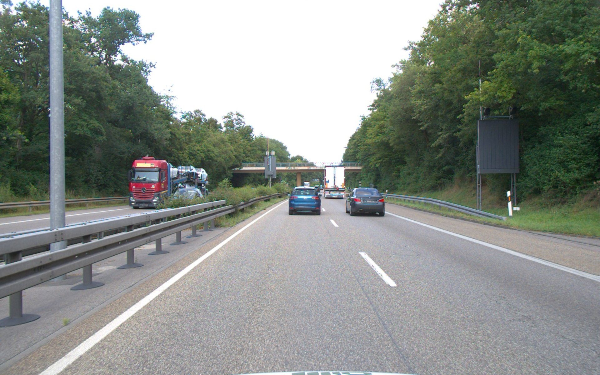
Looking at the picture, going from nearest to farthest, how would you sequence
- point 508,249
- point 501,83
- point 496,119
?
1. point 508,249
2. point 501,83
3. point 496,119

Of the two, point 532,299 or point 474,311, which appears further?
point 532,299

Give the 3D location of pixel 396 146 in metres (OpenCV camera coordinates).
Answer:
(10.44, -4.15, 57.65)

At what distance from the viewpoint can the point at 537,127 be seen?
2900 cm

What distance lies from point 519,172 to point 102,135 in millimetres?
32036

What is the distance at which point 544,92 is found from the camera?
22.9m

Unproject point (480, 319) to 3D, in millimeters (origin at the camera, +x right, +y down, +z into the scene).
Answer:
(2120, 1551, 6094)

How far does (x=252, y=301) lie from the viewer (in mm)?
6965

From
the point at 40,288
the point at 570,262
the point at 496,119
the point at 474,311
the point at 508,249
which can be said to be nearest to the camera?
the point at 40,288

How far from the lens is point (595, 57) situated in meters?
19.2

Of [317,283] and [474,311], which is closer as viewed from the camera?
[474,311]

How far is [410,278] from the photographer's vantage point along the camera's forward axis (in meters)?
8.75

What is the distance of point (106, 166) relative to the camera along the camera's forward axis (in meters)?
51.1

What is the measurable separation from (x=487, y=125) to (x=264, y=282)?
22160 millimetres

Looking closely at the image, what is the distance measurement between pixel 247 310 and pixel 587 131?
19674mm

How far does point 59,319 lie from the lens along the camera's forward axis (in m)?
6.12

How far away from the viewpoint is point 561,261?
11036 millimetres

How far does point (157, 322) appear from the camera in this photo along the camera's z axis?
5.88 m

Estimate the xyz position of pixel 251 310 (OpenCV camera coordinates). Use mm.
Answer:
(-690, 1535, 6465)

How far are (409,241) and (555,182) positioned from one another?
12051 mm

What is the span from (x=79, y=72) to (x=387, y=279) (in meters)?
36.4

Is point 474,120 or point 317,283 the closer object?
point 317,283

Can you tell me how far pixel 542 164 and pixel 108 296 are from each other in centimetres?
2223
